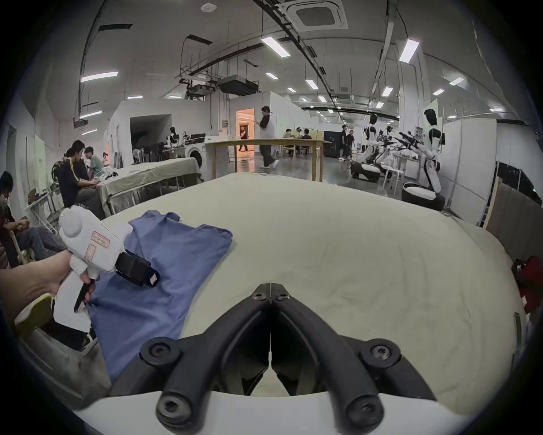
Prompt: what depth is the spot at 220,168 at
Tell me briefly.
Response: In this image, the depth of the spot at 220,168 is roughly 2.580 m.

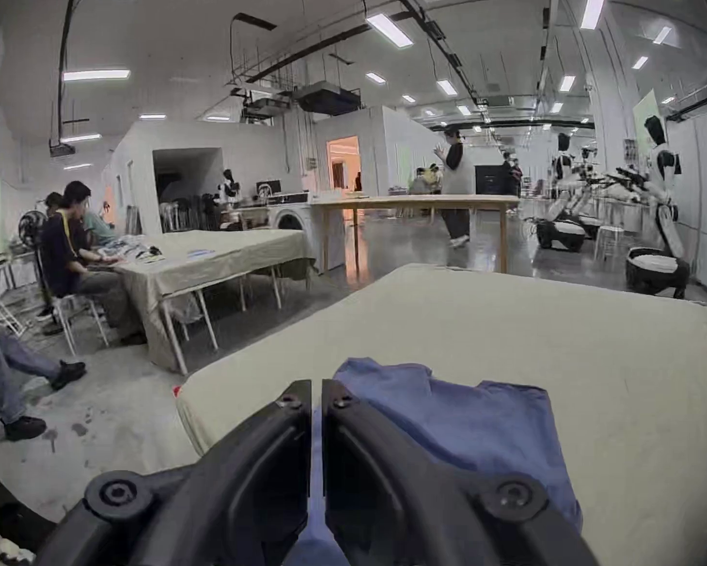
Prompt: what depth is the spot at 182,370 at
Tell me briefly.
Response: In this image, the depth of the spot at 182,370 is roughly 1.173 m.

